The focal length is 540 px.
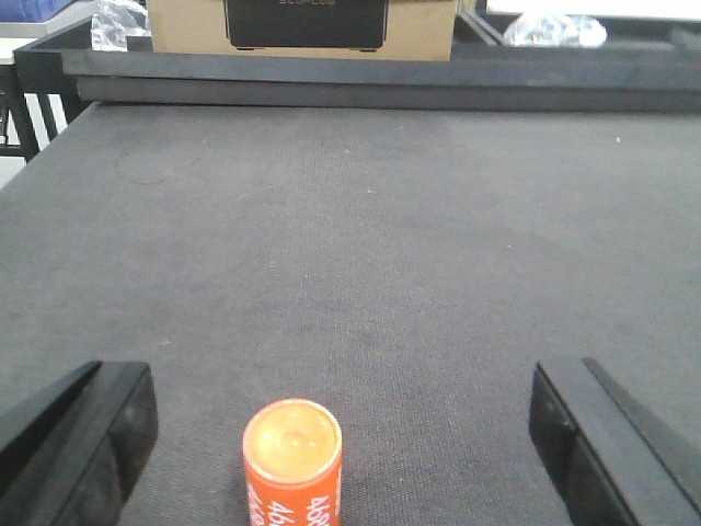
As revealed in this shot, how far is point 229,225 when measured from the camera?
549 millimetres

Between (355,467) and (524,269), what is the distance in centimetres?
26.5

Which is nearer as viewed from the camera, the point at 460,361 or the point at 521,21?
the point at 460,361

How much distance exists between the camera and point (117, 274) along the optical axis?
47.8 cm

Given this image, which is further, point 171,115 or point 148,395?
point 171,115

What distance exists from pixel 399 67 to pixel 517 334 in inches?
20.37

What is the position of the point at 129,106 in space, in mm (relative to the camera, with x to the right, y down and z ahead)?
(-317, -203, 828)

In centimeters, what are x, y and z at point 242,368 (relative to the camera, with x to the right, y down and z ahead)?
(-6.8, 9.1, 38.7)

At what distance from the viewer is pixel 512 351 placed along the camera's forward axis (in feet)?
1.356

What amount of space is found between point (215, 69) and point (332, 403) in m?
0.592

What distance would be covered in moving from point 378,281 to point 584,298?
0.583 feet

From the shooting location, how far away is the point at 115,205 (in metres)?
0.581

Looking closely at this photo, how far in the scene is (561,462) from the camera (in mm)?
92

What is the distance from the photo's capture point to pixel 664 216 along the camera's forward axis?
602 millimetres

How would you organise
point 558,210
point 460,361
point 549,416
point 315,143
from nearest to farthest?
point 549,416 → point 460,361 → point 558,210 → point 315,143

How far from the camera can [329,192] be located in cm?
61.7

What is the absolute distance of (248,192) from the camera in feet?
2.004

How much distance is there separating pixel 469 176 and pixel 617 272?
213 millimetres

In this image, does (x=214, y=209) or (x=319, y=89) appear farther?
(x=319, y=89)

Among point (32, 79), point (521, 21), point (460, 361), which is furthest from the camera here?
point (521, 21)

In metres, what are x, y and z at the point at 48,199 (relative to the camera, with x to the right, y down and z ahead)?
(-0.314, -0.044, 0.593)

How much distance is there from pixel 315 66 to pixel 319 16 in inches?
2.76

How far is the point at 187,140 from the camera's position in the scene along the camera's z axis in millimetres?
729
